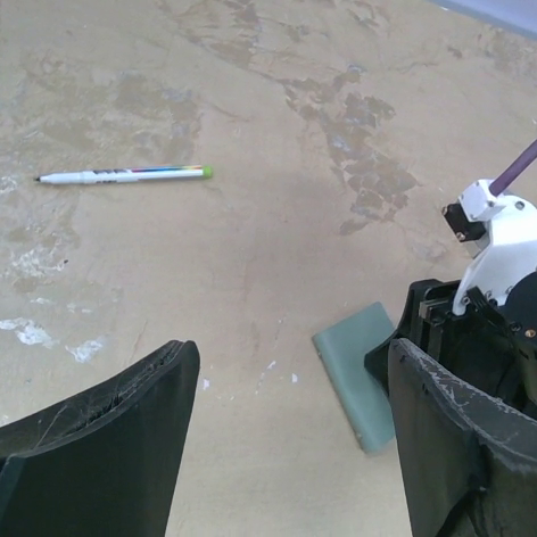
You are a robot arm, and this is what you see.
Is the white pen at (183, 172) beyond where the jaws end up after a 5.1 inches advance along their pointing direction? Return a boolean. True
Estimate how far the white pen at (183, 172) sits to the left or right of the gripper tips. Left by 102 millimetres.
